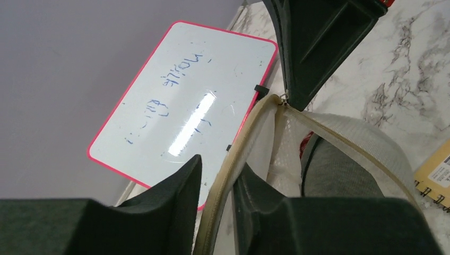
Along where the gripper points, the separation between its tips and the whiteboard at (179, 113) is 0.268 meters.
In the photo, the whiteboard is found to the left of the gripper.
